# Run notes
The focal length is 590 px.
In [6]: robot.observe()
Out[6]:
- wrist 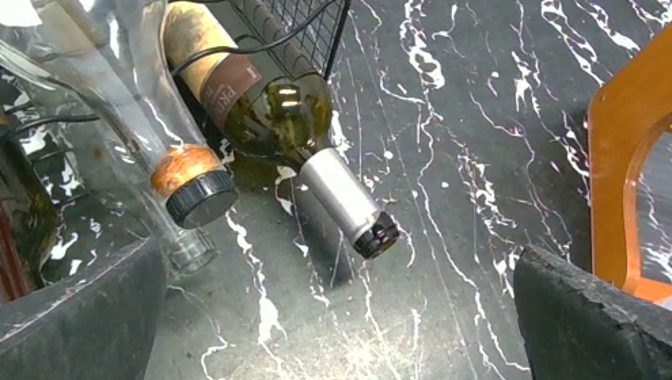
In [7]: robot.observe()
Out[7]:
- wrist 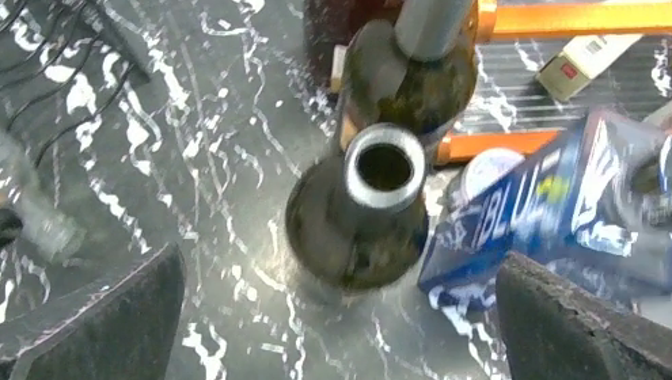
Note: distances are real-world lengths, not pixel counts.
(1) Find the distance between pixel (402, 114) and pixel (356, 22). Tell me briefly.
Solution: Straight-line distance, pixel (402, 114) to pixel (356, 22): 4.3 inches.
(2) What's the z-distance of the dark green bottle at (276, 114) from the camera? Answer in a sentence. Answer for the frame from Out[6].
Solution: The distance from the camera to the dark green bottle at (276, 114) is 14.3 inches.
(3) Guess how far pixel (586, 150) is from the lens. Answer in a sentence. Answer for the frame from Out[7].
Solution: Pixel (586, 150) sits 8.5 inches from the camera.
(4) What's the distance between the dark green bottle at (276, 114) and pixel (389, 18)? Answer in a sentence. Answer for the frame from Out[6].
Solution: Measured point to point, the dark green bottle at (276, 114) and pixel (389, 18) are 7.8 inches apart.
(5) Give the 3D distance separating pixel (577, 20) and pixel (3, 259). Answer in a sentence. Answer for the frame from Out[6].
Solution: The distance separating pixel (577, 20) and pixel (3, 259) is roughly 20.8 inches.
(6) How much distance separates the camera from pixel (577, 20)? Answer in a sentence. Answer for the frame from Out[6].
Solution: The distance from the camera to pixel (577, 20) is 22.1 inches.
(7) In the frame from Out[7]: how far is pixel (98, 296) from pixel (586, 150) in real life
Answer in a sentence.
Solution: In the real scene, pixel (586, 150) and pixel (98, 296) are separated by 7.0 inches, point to point.
